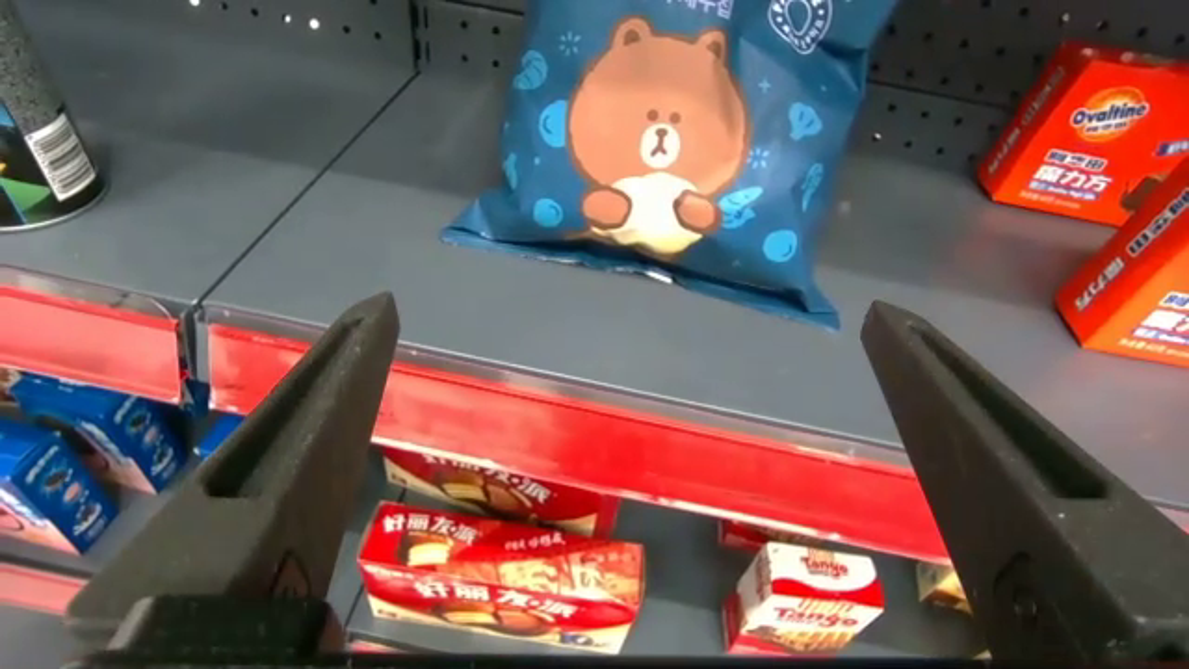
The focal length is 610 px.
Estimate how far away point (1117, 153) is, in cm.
41.0
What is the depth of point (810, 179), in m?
0.298
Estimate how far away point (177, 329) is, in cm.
27.0
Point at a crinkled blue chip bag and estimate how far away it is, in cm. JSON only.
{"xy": [682, 99], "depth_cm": 27.0}
